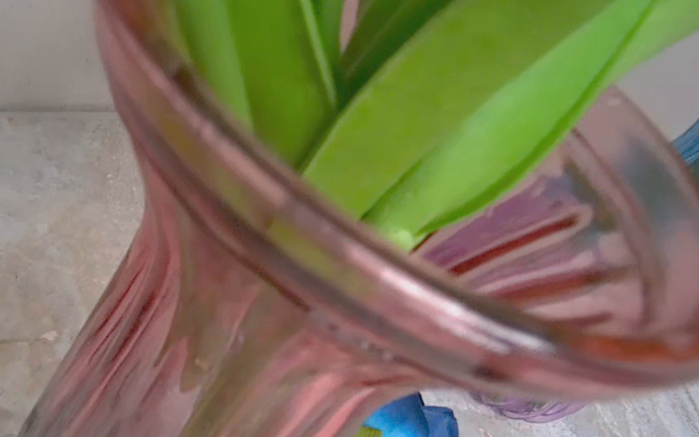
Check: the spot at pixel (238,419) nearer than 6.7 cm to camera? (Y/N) N.
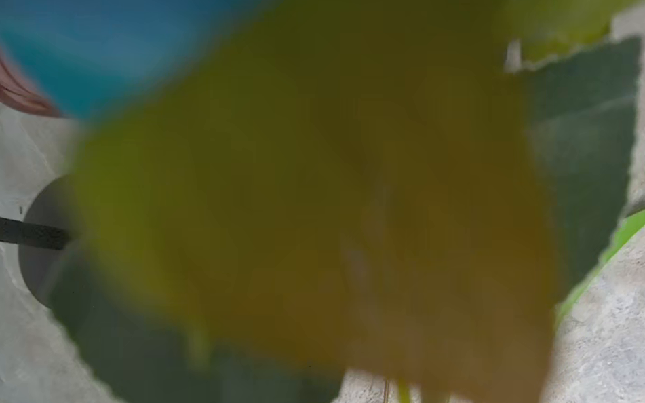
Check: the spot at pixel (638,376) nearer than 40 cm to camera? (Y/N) Y.
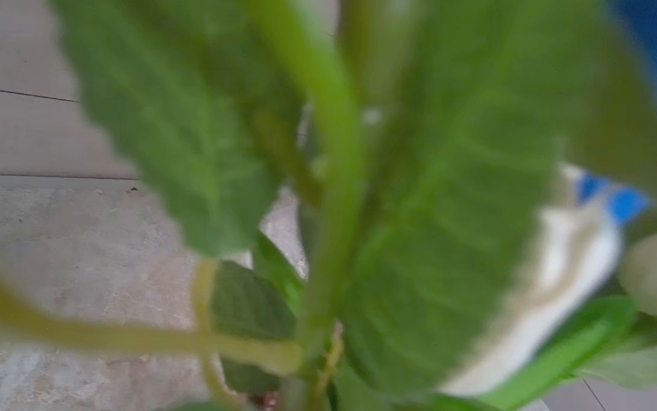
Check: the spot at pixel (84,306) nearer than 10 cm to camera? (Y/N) N.
